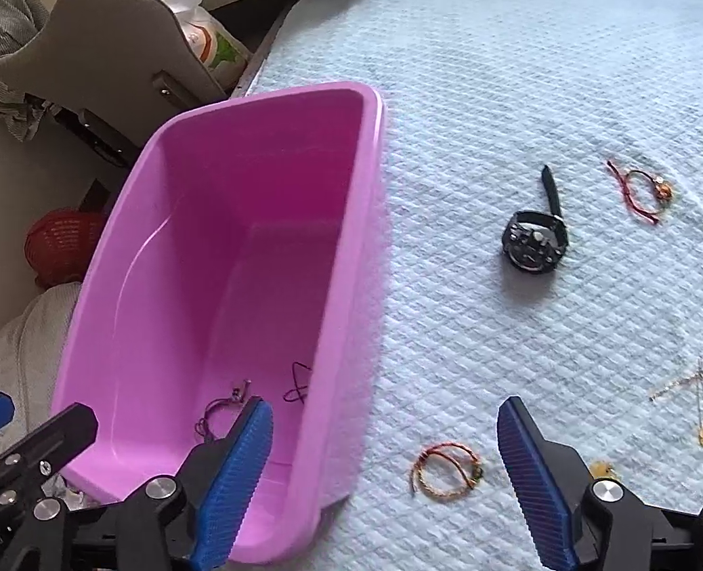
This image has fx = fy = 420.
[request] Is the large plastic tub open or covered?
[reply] The tub is open, with no lid on it.
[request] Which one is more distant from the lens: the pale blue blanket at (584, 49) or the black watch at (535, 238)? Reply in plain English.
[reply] Comparing the pale blue blanket at (584, 49) with the black watch at (535, 238), the object at greater depth is the pale blue blanket.
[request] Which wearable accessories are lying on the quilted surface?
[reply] A watch and bracelets
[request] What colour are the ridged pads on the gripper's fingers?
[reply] Blue
